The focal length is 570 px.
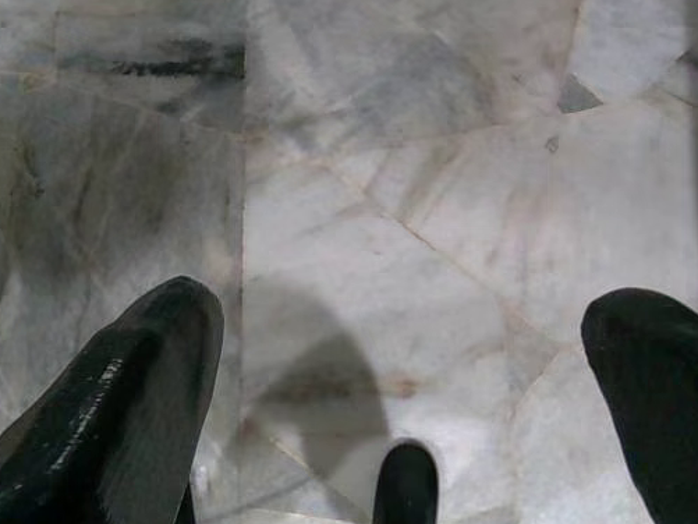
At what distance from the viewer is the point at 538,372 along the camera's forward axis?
2.173 feet

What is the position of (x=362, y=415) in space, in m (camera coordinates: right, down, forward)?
(0.017, 0.180, 0.666)

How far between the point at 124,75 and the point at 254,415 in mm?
495

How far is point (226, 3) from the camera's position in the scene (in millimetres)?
803

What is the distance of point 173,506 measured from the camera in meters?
0.083

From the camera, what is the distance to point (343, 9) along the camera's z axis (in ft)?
2.584

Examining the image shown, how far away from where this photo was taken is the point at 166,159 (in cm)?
75.6

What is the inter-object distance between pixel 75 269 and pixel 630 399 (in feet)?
2.478

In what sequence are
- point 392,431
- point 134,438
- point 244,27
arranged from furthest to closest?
point 244,27
point 392,431
point 134,438

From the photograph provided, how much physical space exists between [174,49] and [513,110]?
46.9 cm

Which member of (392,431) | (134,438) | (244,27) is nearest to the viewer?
(134,438)

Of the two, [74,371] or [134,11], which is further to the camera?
[134,11]

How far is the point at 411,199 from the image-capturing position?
2.361ft

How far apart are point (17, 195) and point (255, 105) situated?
340 mm

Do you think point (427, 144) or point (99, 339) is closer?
point (99, 339)

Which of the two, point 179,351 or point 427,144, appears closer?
point 179,351

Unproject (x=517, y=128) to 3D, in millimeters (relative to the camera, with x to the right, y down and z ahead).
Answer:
(218, -172, 732)

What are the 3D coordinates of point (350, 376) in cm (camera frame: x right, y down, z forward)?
(0.2, 13.6, 67.6)

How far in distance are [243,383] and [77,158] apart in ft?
1.250

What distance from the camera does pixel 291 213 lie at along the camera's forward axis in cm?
72.6

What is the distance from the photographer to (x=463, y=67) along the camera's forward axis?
2.477ft

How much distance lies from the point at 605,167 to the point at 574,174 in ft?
0.132

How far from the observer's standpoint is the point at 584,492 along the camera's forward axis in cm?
63.0
